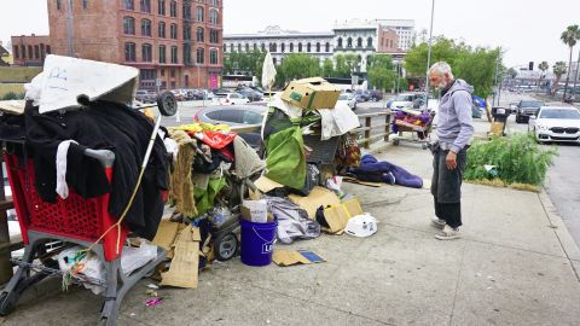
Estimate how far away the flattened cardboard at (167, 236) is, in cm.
403.1
